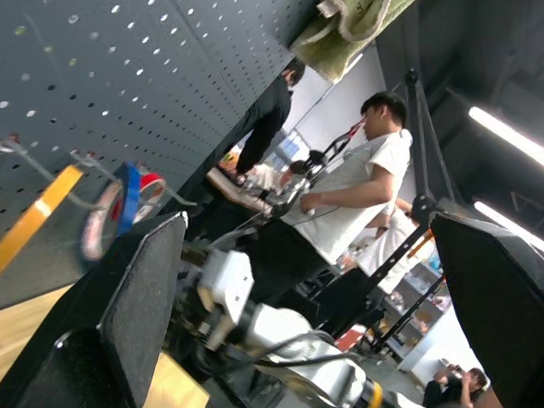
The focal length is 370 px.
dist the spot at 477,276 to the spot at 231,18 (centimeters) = 40.1
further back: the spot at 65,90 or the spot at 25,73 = spot at 65,90
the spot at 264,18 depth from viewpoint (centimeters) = 47.8
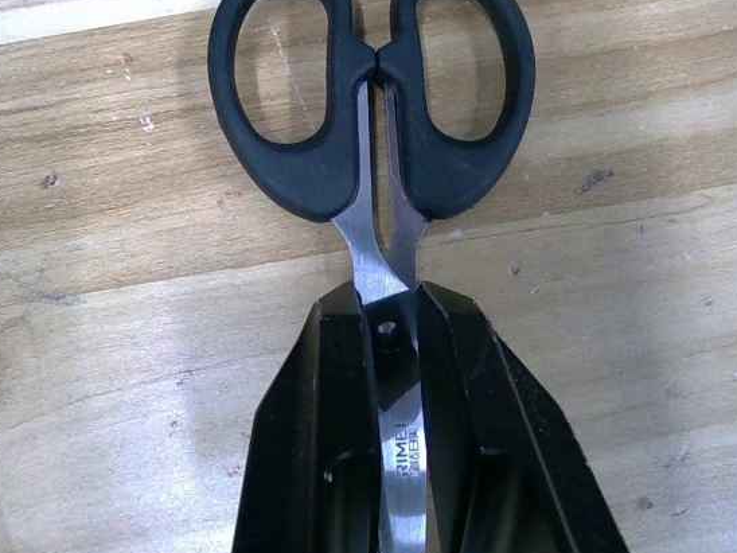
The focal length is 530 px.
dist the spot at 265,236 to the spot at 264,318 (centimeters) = 1.8
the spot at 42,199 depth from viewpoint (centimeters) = 11.1
